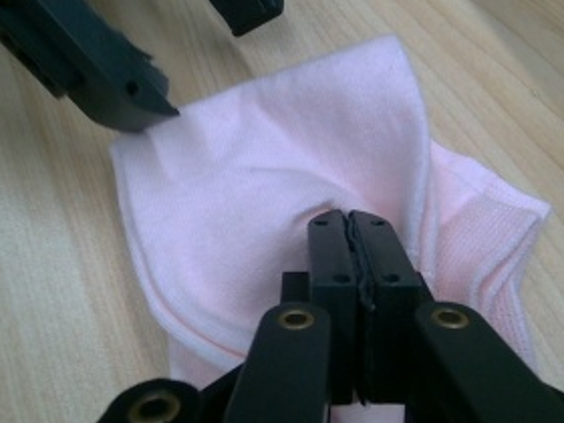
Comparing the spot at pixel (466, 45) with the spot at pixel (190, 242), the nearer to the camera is the spot at pixel (190, 242).
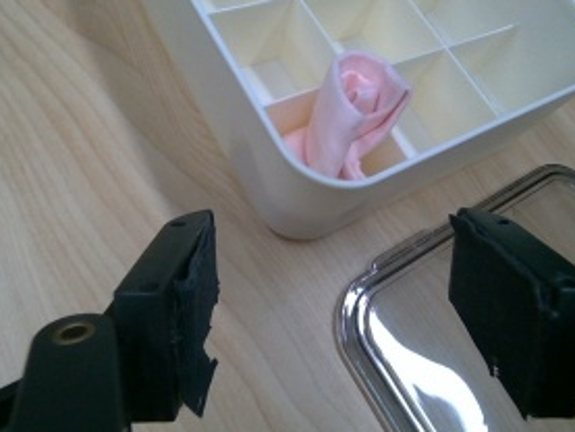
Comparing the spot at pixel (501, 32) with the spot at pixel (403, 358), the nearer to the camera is the spot at pixel (403, 358).
